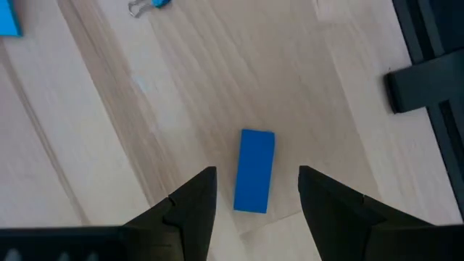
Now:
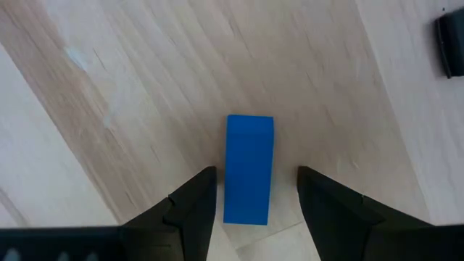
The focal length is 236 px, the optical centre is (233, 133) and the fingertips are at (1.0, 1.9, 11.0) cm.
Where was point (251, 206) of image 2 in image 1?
[255, 197]
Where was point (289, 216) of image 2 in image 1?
[283, 207]
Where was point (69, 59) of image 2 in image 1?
[133, 83]
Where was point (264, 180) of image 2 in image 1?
[266, 174]
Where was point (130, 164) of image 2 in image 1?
[165, 160]
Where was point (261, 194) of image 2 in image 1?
[263, 185]
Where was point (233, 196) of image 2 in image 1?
[242, 186]
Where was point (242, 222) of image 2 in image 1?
[247, 210]
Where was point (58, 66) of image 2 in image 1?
[124, 87]
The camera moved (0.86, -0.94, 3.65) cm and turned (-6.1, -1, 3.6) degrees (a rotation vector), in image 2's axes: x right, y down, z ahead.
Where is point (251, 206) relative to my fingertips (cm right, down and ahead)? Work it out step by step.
Match in image 1: (255, 197)
Lens distortion: small
With the camera's turn undone = (255, 197) rotated by (6.1, 1, -3.6) degrees = (262, 169)
Disparity in y = 169 - 206 = -37 px
Pixels from centre = 169 - 133 = 36 px
Depth = (focal length × move down - pixels from centre × move ahead) / disparity = (236 × (-0.94) - 36 × 3.65) / (-37) = (-221.84 - 131.4) / (-37) = -353.24 / (-37) = 9.5 cm
Right of the camera = (x - centre x) × depth / focal length = (251 - 233) × 9.5 / 236 = 0.7 cm
Down from the camera = (y - centre y) × depth / focal length = (206 - 133) × 9.5 / 236 = 2.9 cm
Offset = (right, down, depth) - fingertips = (0.7, 2.9, 9.5) - (1.0, 1.9, 11.0) = (-0.3, 1.0, -1.5) cm
Between the fingers? yes
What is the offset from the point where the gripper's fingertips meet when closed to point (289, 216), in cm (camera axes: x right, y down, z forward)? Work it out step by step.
Match in image 1: (283, 207)
Lens distortion: small
With the camera's turn undone = (283, 207) rotated by (6.1, 1, -3.6) degrees = (290, 177)
Disparity in y = 177 - 216 = -39 px
Pixels from centre = 177 - 133 = 44 px
Depth = (focal length × move down - pixels from centre × move ahead) / disparity = (236 × (-0.94) - 44 × 3.65) / (-39) = (-221.84 - 160.6) / (-39) = -382.44 / (-39) = 9.8 cm
Right of the camera = (x - centre x) × depth / focal length = (289 - 233) × 9.8 / 236 = 2.3 cm
Down from the camera = (y - centre y) × depth / focal length = (216 - 133) × 9.8 / 236 = 3.4 cm
Offset = (right, down, depth) - fingertips = (2.3, 3.4, 9.8) - (1.0, 1.9, 11.0) = (1.3, 1.5, -1.2) cm
Between the fingers? maybe
